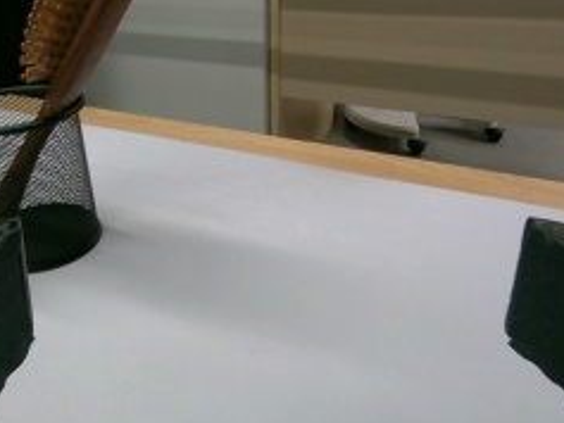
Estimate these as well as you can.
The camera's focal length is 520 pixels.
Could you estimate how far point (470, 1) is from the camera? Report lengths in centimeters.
approx. 126.0 cm

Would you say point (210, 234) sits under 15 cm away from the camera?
no

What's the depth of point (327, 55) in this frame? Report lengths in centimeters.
approx. 146.3 cm

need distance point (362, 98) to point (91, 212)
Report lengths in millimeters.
approx. 1244 mm

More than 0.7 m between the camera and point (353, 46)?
yes

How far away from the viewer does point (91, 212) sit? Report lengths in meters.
approx. 0.339 m

